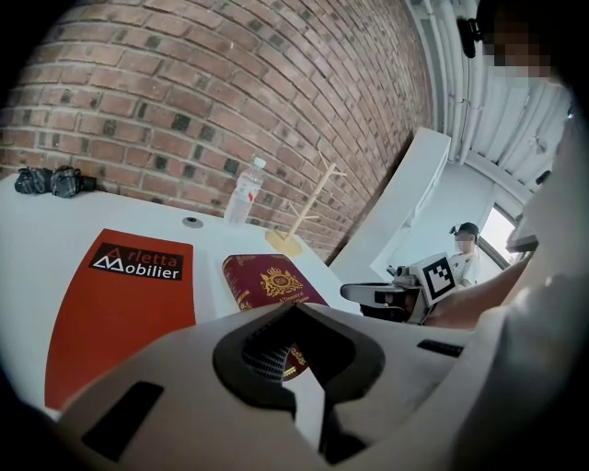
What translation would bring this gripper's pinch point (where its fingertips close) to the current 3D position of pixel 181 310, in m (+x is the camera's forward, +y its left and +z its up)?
(0.018, 0.140, -0.035)

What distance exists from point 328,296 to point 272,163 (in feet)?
1.525

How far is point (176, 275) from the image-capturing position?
0.520ft

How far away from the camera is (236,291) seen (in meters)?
0.212

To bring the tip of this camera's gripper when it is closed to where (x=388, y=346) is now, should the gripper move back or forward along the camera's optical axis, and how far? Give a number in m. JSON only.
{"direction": "back", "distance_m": 0.066}

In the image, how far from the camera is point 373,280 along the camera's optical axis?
85.2 centimetres

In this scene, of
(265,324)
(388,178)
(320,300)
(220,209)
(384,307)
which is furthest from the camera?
(388,178)

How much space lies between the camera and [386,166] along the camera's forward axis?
2.747ft

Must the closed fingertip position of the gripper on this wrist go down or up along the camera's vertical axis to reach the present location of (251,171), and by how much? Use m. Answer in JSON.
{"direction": "up", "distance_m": 0.232}

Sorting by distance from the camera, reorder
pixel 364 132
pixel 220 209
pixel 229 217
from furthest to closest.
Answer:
1. pixel 364 132
2. pixel 220 209
3. pixel 229 217

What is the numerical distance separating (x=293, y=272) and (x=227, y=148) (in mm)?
387

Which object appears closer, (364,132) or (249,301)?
(249,301)

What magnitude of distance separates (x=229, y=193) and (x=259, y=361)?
0.463 m

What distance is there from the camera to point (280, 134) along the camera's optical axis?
1.280 feet

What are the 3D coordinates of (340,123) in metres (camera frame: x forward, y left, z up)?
(0.463, -0.196, 0.469)

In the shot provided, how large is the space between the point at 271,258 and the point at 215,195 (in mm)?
287

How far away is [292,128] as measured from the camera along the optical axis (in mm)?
395

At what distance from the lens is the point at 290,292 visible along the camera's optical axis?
0.807 feet

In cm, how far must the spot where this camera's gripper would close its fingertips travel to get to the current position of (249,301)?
12.1

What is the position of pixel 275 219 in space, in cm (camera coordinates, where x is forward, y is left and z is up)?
(60.1, 7.4, 7.7)

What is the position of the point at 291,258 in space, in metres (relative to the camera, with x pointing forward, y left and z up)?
(0.459, 0.004, -0.071)

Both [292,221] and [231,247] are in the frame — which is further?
[292,221]

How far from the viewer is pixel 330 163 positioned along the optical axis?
56.9cm

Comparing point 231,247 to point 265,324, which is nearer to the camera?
point 265,324

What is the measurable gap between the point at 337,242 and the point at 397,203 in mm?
521

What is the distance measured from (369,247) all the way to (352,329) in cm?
98.6

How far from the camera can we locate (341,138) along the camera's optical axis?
51.4 centimetres
